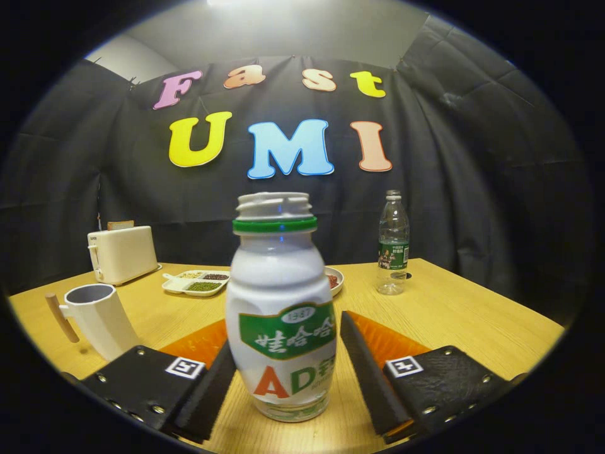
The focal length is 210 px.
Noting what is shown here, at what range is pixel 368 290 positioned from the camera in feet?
1.34

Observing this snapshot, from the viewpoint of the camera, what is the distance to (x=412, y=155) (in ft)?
2.56

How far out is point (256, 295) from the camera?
0.08m

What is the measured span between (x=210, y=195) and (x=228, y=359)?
33.04 inches

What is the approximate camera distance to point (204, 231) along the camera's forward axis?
0.81m

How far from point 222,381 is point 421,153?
39.79 inches

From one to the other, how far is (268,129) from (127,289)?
84.9 centimetres

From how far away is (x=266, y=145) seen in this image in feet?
2.61

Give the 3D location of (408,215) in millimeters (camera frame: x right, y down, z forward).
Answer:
(449, -57, 794)

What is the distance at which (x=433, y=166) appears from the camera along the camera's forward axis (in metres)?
0.75

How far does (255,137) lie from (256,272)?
2.855 ft

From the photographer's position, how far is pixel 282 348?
0.08 m

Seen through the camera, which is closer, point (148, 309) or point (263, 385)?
point (263, 385)

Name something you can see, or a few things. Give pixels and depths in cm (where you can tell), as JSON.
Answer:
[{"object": "clear plastic water bottle", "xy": [393, 246]}, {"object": "orange flat coaster", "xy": [386, 341], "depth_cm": 9.3}, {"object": "wooden handle", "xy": [61, 319]}, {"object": "pale wooden table", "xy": [456, 315], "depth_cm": 24.1}]

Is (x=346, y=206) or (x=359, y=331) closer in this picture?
(x=359, y=331)

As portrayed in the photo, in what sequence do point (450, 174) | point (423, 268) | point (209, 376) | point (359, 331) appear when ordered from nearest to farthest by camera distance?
point (209, 376), point (359, 331), point (423, 268), point (450, 174)

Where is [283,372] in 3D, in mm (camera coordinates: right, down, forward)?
(-9, 83, 79)

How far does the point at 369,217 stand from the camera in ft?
2.62
